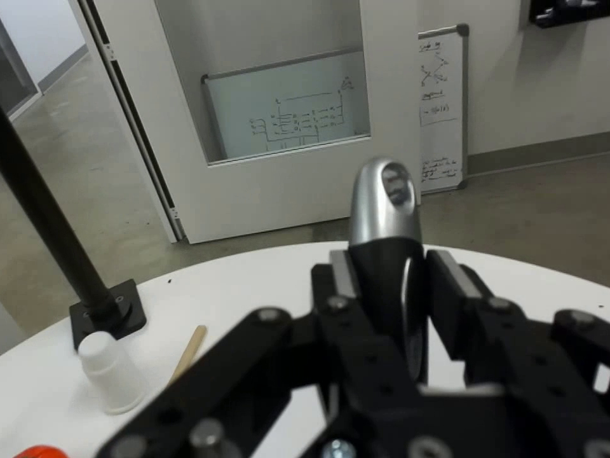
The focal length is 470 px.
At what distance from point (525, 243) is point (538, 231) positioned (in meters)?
0.092

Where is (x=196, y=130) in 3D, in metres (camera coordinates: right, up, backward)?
(-0.372, 0.338, -1.590)

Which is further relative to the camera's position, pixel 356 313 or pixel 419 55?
pixel 419 55

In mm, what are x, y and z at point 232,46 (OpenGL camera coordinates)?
(-241, 607, -1552)

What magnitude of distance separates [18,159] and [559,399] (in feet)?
1.420

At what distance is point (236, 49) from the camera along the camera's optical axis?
1.559 metres

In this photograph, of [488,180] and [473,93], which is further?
[488,180]

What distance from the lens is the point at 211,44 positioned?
5.054 feet

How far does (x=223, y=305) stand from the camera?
527 millimetres

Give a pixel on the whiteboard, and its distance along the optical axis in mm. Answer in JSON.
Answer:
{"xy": [286, 105], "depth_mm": 1696}

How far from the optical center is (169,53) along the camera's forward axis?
1.420 metres

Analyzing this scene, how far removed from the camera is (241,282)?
1.816ft

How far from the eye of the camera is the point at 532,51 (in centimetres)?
169.1

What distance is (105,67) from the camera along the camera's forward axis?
56.66 inches

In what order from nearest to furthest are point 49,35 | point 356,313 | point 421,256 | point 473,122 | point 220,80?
point 356,313 < point 421,256 < point 220,80 < point 473,122 < point 49,35

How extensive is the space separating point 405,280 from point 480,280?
0.023 m

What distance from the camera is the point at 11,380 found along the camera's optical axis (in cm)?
49.2

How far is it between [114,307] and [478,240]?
145.9cm
